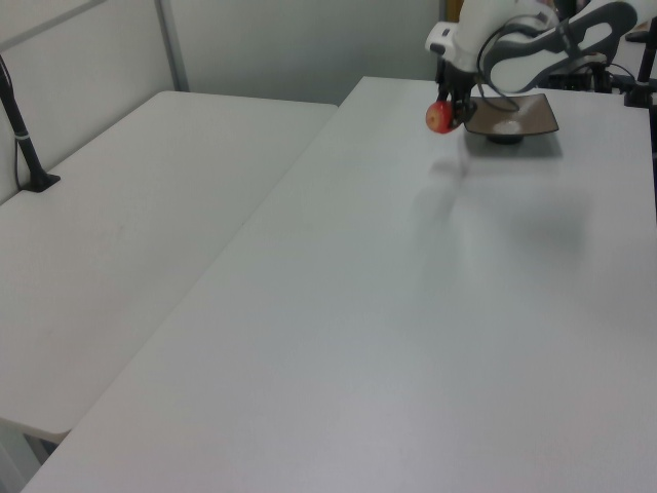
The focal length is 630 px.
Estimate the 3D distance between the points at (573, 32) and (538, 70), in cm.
8.4
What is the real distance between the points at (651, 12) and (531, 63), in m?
0.185
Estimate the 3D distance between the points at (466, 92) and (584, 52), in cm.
30.4
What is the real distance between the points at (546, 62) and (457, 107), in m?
0.300
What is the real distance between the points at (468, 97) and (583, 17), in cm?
33.7
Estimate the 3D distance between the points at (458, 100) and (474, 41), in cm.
16.8
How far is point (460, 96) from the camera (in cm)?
128.7
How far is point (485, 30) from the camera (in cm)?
112.0
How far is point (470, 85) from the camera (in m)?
1.259
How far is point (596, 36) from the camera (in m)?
0.972
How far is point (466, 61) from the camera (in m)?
1.192
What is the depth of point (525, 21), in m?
1.085
